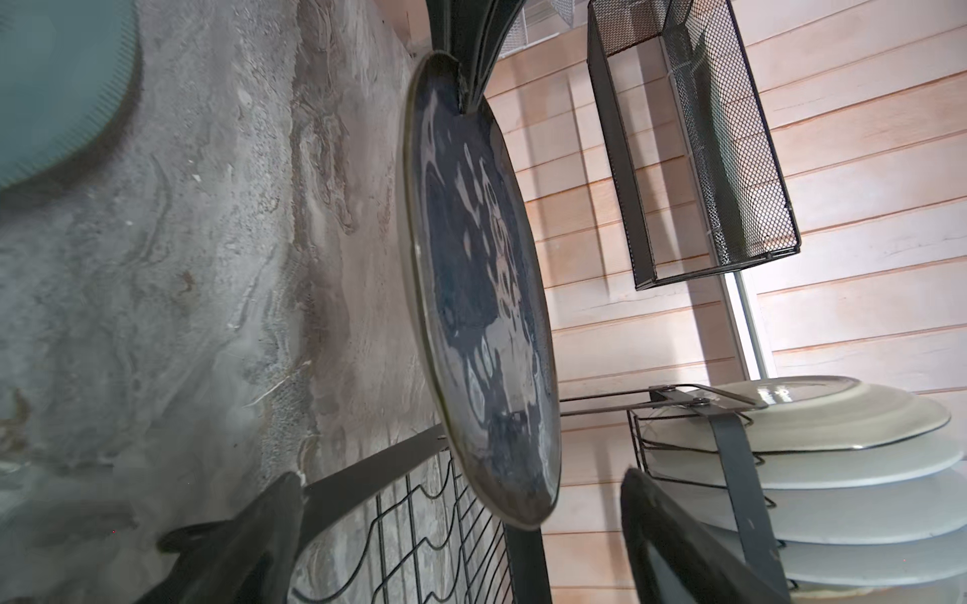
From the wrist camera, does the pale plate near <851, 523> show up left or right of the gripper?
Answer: Right
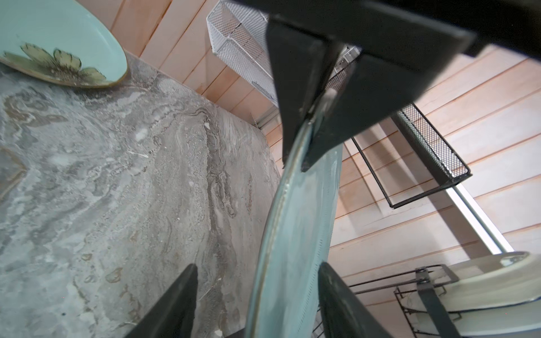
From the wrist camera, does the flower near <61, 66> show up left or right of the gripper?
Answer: Left
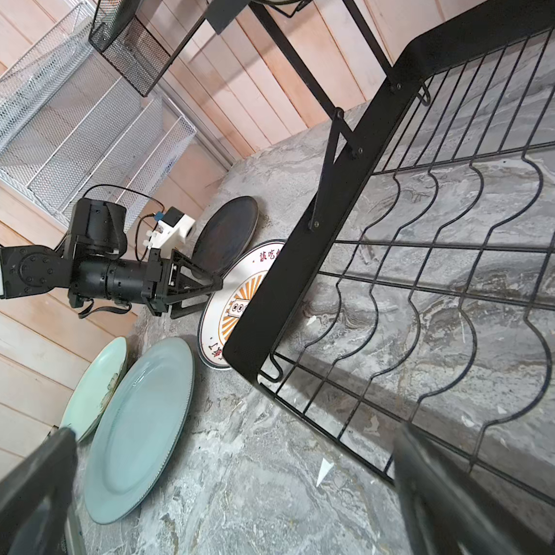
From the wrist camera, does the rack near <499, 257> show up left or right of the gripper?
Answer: Right
